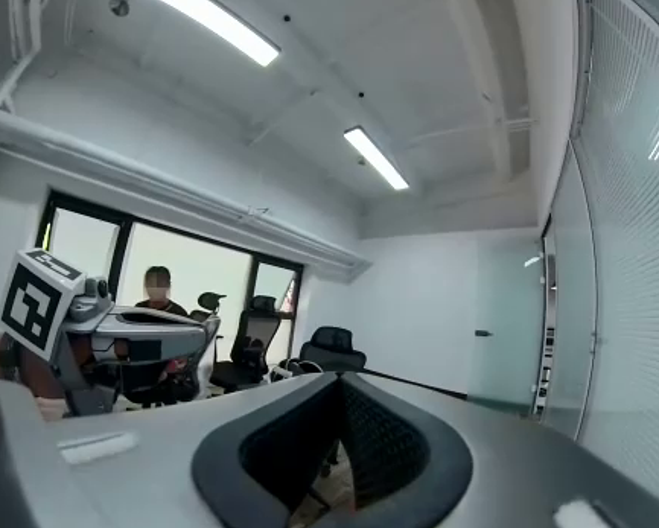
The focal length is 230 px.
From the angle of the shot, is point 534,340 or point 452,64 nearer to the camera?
point 452,64

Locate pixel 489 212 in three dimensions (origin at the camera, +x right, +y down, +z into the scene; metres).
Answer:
(2.296, -0.763, 2.832)

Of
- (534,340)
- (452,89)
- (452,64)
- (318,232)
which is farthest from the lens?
(318,232)

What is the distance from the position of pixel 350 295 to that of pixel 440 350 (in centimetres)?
181.3

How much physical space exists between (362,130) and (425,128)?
108.0cm

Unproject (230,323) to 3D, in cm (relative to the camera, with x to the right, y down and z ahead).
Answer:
(-134.9, 79.9, 294.8)

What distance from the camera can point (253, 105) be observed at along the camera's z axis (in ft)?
7.633

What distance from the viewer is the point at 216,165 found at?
2.407 metres

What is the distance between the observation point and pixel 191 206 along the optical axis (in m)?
2.024

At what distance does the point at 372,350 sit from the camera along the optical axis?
140.98 inches

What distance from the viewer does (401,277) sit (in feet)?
11.610

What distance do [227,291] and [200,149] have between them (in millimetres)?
1766

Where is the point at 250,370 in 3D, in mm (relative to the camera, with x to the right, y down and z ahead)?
(-741, 980, 1959)

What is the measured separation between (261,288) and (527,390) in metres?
3.855

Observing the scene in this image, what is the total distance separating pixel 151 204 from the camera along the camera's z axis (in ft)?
5.858

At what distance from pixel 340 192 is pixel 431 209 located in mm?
1572

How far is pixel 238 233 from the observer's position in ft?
8.172

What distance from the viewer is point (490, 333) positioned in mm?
2457

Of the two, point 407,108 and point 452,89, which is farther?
point 407,108

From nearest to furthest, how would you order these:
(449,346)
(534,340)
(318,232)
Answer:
(534,340), (449,346), (318,232)

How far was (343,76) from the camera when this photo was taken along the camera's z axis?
1931 mm

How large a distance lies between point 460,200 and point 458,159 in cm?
64.9

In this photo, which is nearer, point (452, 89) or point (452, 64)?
point (452, 64)
